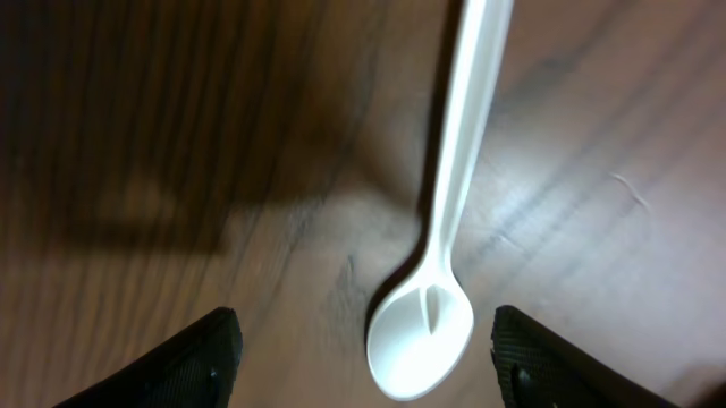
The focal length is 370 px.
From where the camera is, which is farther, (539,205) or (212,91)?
(539,205)

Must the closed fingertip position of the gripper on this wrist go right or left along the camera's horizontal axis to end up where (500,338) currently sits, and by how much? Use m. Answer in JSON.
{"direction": "right", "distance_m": 0.035}

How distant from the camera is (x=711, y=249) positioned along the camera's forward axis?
0.448 ft

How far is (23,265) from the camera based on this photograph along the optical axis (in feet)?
0.363

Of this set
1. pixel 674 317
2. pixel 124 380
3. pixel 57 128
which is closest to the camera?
pixel 124 380

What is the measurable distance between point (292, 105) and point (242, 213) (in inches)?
1.42

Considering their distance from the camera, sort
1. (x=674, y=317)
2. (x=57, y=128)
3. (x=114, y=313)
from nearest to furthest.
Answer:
(x=57, y=128), (x=114, y=313), (x=674, y=317)

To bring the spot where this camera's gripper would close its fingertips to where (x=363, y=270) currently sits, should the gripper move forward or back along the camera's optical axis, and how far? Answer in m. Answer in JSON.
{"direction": "forward", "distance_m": 0.029}

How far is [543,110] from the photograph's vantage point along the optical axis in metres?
0.108

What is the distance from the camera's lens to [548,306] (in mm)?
139

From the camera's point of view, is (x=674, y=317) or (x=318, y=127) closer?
(x=318, y=127)

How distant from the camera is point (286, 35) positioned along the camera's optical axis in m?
0.094

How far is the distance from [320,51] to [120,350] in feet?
0.397

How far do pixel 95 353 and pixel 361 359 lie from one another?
0.306ft

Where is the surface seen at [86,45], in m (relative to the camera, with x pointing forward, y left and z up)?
(0.090, 0.067, 0.038)

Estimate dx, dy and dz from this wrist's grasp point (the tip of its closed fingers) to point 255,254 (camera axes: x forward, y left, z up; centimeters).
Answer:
(2.3, 3.3, 1.8)

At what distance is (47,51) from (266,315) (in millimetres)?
96

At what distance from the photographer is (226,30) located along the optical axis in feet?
0.300

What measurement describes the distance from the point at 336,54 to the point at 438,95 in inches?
1.20

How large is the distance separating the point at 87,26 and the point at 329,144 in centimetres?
6.5

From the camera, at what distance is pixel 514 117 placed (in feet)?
0.355

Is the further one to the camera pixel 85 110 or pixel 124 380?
pixel 85 110

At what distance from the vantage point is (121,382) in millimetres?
61

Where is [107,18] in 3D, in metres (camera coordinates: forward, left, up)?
(0.088, 0.061, 0.044)

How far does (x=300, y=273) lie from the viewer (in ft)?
0.401

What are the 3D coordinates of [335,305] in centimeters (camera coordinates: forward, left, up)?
(12.9, 0.8, -3.6)

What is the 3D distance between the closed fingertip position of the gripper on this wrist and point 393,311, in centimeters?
3.9
